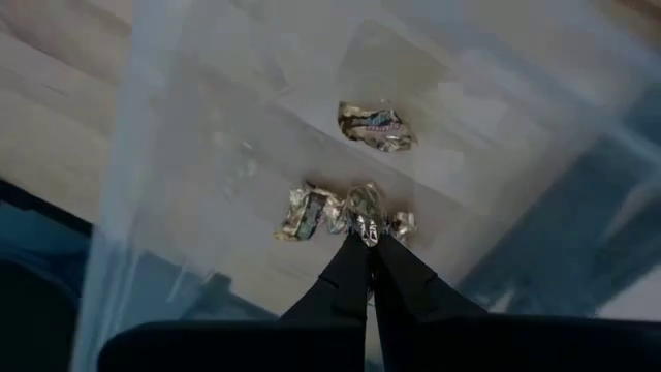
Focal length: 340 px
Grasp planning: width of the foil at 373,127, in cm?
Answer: about 2.2 centimetres
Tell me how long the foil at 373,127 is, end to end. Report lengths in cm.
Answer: about 4.5 centimetres
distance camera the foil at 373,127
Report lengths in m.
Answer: about 0.205 metres
